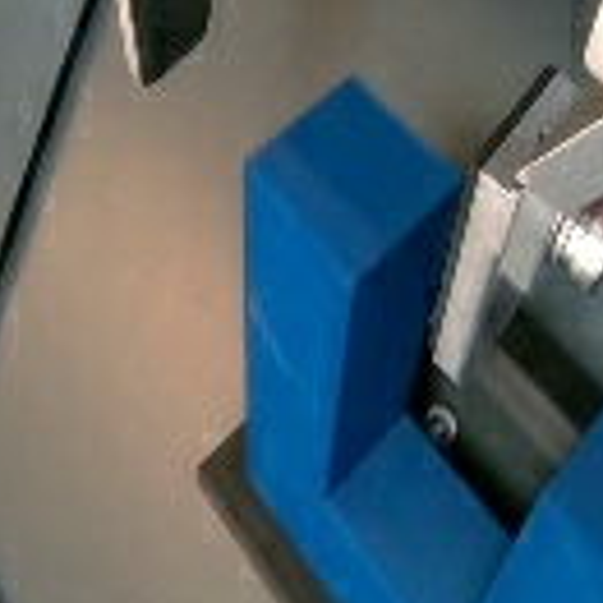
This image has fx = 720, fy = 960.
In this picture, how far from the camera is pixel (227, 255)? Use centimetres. 26.0 centimetres
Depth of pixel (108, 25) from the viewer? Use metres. 0.292 metres
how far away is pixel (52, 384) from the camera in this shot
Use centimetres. 31.2 centimetres
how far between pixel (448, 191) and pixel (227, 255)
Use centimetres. 13.4 centimetres
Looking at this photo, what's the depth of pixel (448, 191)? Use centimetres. 13.8 centimetres
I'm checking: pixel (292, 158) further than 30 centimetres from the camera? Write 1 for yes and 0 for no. 0
